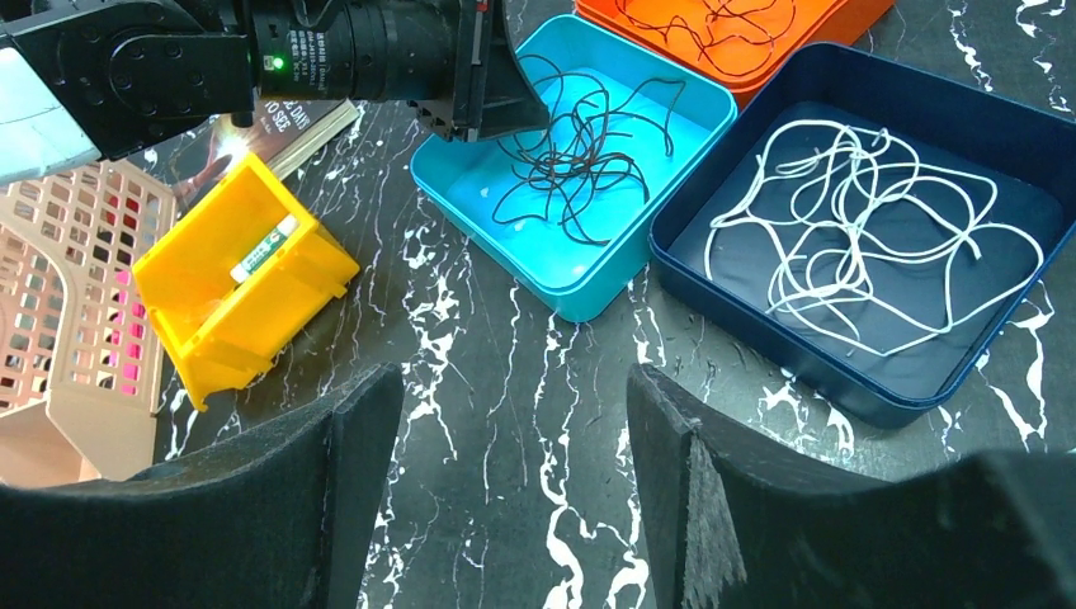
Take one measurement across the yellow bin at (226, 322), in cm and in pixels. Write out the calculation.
True size ≈ 13.3 cm
Opposite edges: (173, 227), (286, 343)
Apparent size = √((286 − 173)² + (343 − 227)²) = 162 px
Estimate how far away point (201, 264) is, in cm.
48.2
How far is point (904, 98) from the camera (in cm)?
34.8
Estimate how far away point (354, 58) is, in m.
0.289
